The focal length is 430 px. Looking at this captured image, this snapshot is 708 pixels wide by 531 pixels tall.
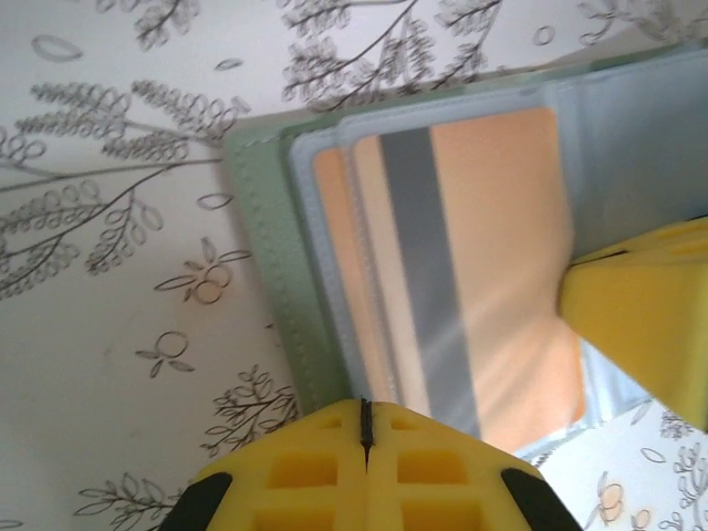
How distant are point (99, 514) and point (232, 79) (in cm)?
9.2

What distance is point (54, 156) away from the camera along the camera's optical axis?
0.077m

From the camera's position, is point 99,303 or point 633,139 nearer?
point 99,303

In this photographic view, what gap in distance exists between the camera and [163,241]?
85 mm

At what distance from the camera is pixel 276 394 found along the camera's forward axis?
3.81 inches

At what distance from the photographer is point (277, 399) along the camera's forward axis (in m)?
0.097

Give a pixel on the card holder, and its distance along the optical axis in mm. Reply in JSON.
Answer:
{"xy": [271, 254], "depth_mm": 93}

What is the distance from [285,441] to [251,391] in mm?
24

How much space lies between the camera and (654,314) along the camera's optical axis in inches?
3.47

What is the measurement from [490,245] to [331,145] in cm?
4.7

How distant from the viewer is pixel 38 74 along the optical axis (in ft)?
0.246

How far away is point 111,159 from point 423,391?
85 mm

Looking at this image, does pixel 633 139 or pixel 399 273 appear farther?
pixel 633 139

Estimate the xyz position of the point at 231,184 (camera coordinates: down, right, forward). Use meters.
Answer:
(-0.017, -0.026, 0.089)

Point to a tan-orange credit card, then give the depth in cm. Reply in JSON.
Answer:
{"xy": [487, 277], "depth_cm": 10.9}

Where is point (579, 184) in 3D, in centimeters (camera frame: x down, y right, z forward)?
(-2.2, 6.1, 11.7)

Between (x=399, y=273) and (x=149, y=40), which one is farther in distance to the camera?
(x=399, y=273)

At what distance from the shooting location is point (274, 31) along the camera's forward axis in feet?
0.291

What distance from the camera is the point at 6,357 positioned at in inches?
3.06
